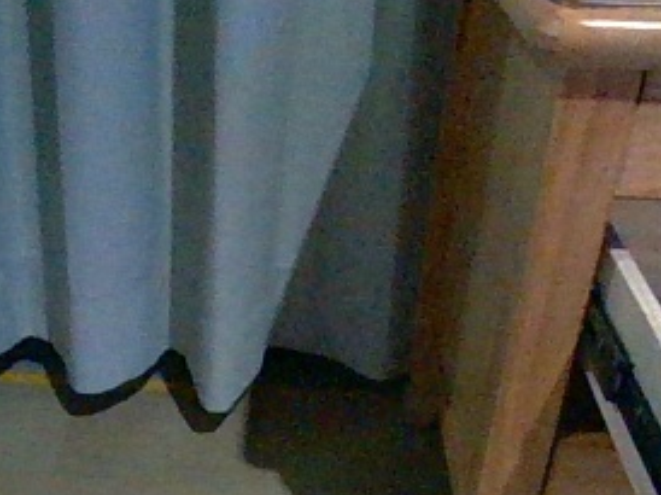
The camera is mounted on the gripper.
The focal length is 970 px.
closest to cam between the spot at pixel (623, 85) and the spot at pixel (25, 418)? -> the spot at pixel (623, 85)
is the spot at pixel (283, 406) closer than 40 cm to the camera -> no
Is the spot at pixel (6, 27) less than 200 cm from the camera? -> yes
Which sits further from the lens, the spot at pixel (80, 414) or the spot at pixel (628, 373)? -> the spot at pixel (80, 414)
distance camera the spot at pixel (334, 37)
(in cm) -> 85.0 cm
